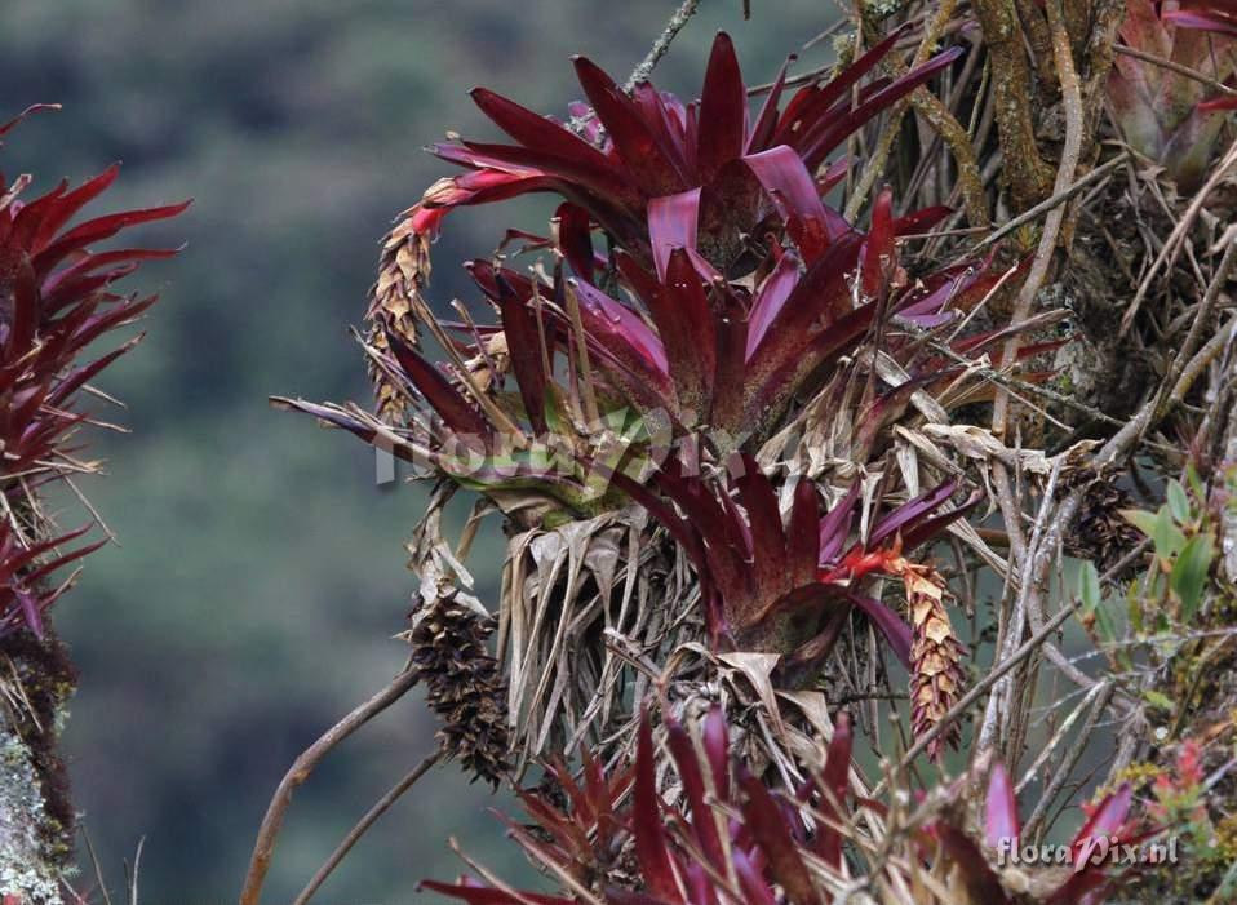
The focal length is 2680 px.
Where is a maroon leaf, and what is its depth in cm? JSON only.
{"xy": [651, 823], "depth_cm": 206.7}
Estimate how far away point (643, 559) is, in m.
2.422
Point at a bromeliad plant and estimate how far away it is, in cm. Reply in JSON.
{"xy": [648, 354], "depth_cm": 244.6}
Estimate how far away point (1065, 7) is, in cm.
281.9
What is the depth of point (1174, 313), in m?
3.041
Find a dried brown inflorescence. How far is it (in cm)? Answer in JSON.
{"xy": [462, 684], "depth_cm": 229.6}
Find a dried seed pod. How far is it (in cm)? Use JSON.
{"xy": [932, 653], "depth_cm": 213.8}
